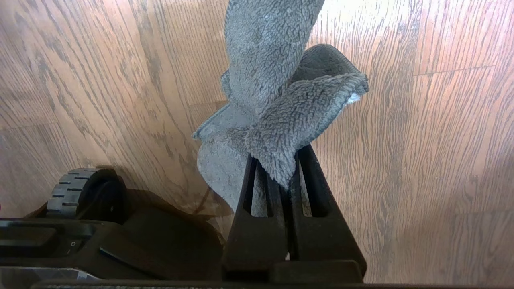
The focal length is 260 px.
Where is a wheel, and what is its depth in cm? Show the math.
Pixel: (88, 193)
Edges: (52, 191), (124, 196)
Apparent size = √((124 - 52)² + (196 - 191)²) = 72 px
Physical size ≈ 12.5 cm
Distance from the camera = focal length × physical size / apparent size = 260 × 12.5 / 72 = 45.1 cm
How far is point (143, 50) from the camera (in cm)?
41.9
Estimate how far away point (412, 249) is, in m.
0.605
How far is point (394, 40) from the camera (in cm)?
39.0
